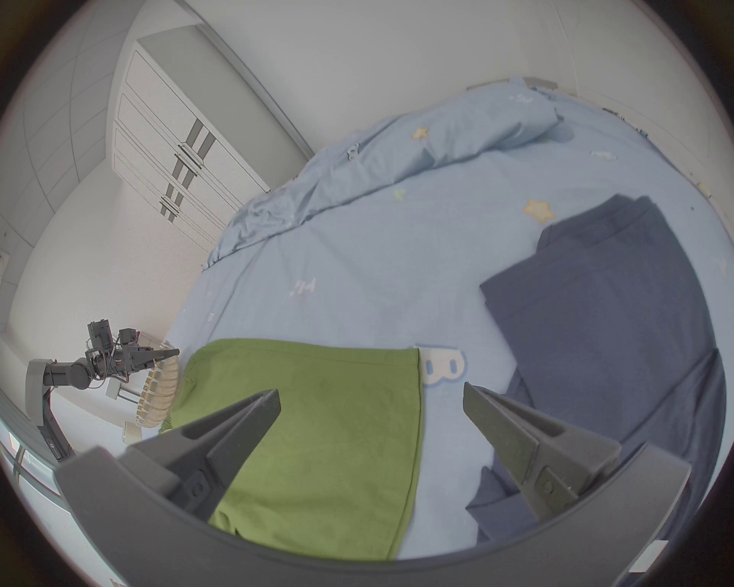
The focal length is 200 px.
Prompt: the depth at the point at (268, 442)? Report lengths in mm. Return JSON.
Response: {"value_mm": 164}

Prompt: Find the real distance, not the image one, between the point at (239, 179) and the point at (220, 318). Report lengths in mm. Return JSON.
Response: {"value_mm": 1078}

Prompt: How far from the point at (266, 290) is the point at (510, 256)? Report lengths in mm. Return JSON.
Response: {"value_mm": 399}

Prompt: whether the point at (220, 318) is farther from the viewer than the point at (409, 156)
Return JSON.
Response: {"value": true}

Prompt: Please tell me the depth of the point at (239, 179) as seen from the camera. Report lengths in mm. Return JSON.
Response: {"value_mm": 1022}

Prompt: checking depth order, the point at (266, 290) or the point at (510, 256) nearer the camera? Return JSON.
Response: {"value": "point at (510, 256)"}

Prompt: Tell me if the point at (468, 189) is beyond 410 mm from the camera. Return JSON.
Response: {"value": false}

